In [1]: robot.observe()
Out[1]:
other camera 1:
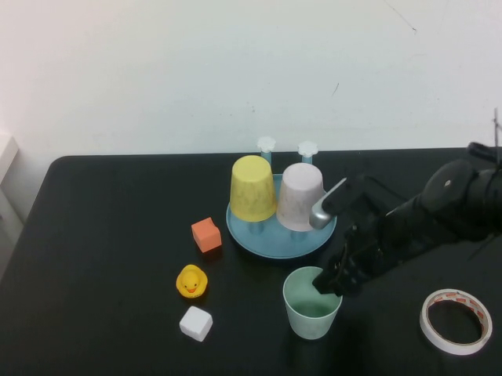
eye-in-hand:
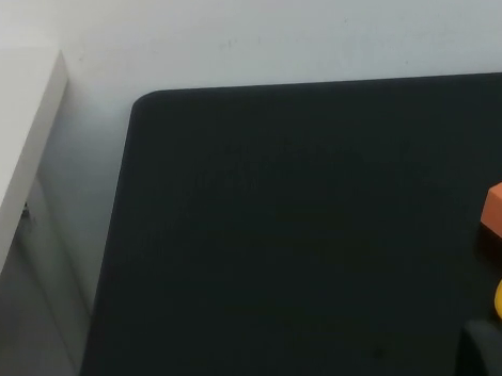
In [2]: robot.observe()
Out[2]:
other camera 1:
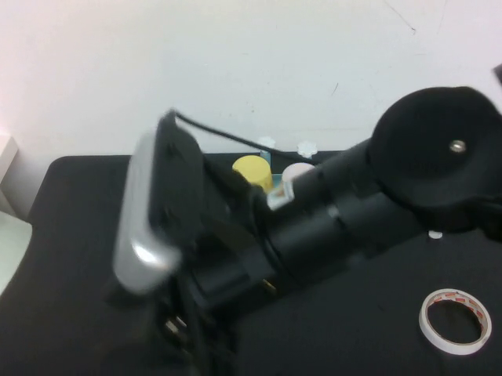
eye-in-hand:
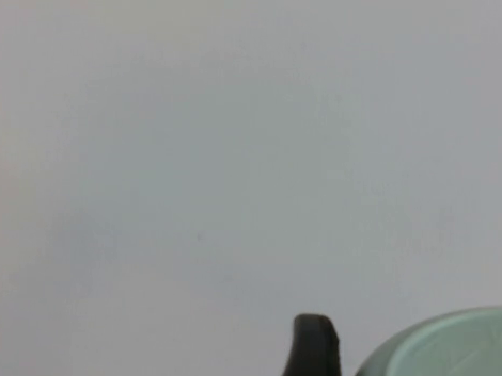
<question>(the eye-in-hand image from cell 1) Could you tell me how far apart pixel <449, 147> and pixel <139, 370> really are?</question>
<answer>About 380 mm, straight-line.</answer>
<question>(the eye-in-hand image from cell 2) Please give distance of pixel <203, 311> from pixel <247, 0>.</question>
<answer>Straight line: 279 mm.</answer>
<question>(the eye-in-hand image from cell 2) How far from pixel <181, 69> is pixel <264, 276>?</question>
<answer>That's roughly 199 mm.</answer>
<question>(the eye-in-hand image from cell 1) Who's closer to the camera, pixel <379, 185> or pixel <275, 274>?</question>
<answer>Pixel <275, 274> sits closer.</answer>
